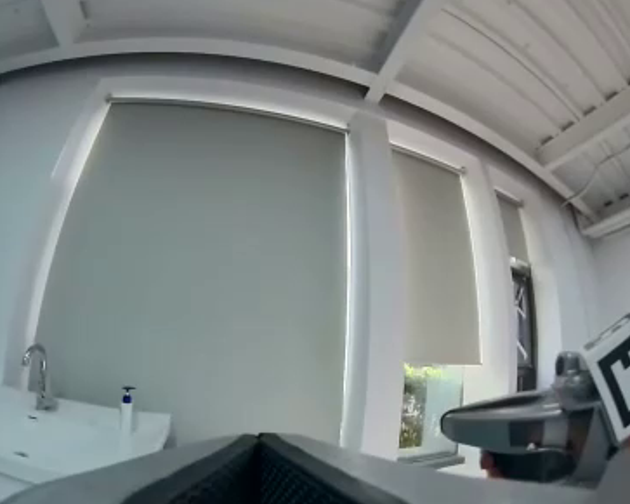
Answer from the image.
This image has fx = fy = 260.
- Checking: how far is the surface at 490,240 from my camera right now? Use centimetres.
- Maybe 178.9 cm.
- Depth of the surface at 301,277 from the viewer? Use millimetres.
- 1310 mm.
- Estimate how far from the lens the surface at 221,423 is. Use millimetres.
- About 922 mm from the camera.
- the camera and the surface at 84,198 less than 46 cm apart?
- nope
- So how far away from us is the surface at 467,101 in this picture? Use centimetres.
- It's about 183.8 cm away.
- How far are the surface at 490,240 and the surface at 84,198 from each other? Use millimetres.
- About 2526 mm, straight-line.
